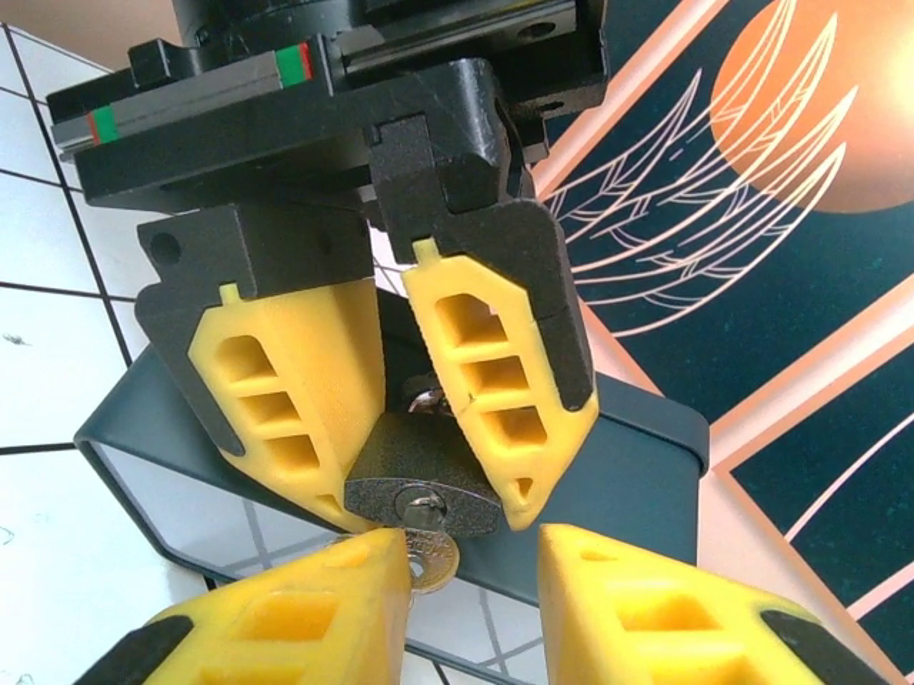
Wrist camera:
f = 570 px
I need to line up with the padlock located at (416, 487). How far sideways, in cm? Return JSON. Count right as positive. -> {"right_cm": -1}
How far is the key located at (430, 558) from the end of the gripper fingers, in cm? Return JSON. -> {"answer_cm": 3}
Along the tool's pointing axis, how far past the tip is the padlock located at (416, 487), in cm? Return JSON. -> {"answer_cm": 2}
